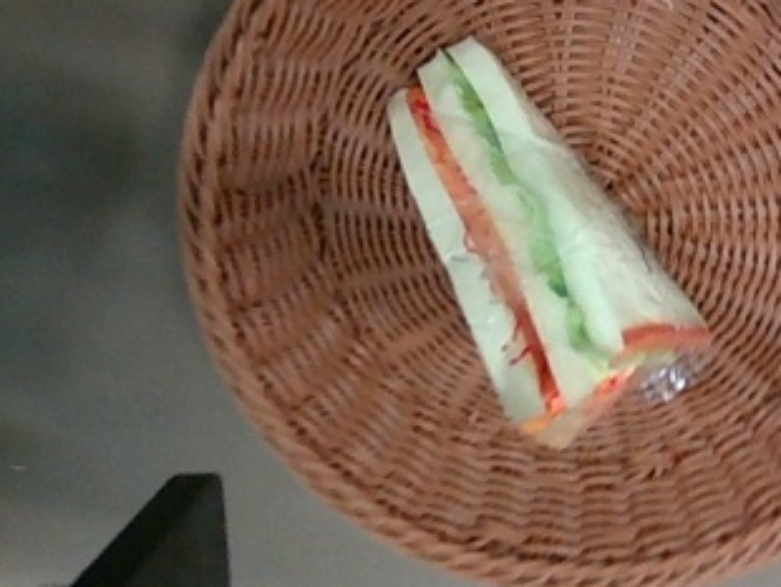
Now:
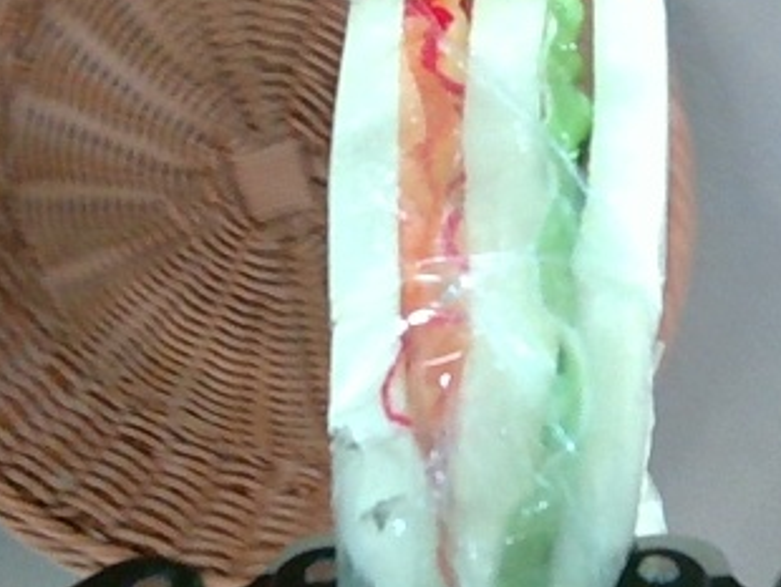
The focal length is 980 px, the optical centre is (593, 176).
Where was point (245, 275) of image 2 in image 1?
hidden
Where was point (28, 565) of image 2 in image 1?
out of view
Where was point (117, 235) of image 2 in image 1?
[443, 300]
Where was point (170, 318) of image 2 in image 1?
hidden
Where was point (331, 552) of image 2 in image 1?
on the gripper
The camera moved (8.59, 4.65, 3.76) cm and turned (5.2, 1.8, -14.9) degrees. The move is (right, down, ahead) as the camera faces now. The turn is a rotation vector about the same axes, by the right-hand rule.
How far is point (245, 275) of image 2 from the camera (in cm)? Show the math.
Same point in image 1: hidden, so can't triangulate
Depth by eye: about 35.5 cm
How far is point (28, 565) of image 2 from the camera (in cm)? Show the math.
Same point in image 1: out of view, so can't triangulate
Depth by eye: about 40.1 cm
